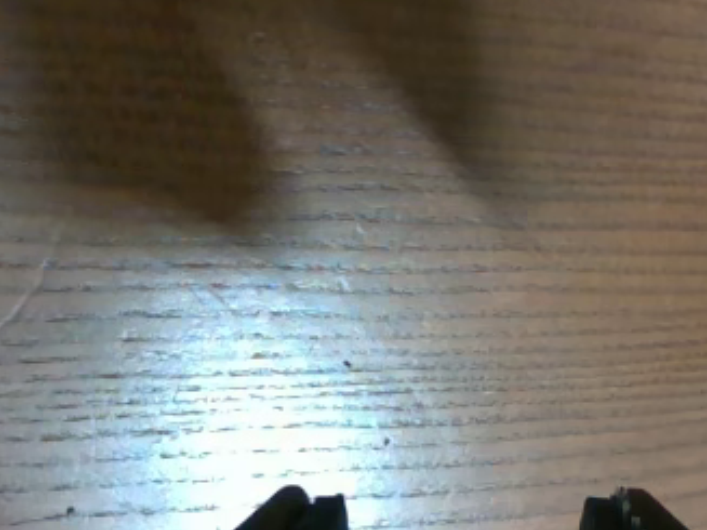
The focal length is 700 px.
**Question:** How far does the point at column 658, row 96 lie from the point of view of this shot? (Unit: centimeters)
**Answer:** I'd estimate 13.2 cm.

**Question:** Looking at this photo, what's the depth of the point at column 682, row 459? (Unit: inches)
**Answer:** That's 6.6 in.

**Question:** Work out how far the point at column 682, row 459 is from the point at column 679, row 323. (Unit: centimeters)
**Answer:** About 4.0 cm, straight-line.

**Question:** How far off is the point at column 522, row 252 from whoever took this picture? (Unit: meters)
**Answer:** It's 0.139 m away.

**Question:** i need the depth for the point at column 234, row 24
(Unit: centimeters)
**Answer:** It's about 11.6 cm away.

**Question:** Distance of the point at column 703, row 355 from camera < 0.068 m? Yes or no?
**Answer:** no

